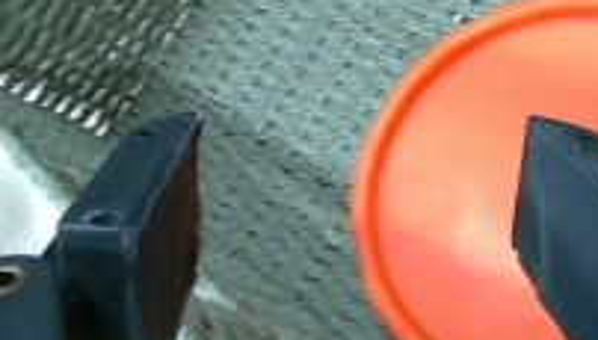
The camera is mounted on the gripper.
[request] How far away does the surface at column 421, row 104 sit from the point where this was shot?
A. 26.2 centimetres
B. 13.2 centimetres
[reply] A. 26.2 centimetres
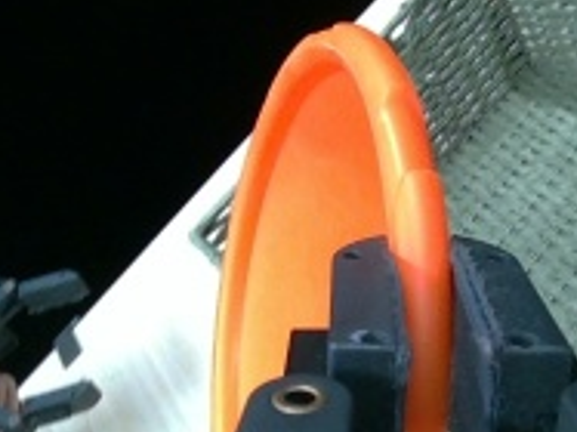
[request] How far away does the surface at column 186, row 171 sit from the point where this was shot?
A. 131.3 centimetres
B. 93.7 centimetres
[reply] A. 131.3 centimetres
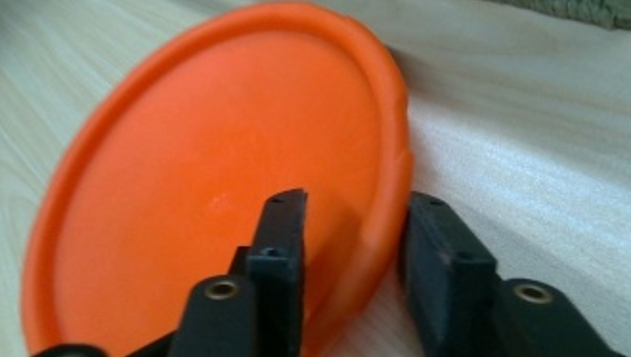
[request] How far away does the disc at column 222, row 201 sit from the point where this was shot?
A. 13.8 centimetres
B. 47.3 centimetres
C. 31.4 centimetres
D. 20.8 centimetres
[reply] A. 13.8 centimetres
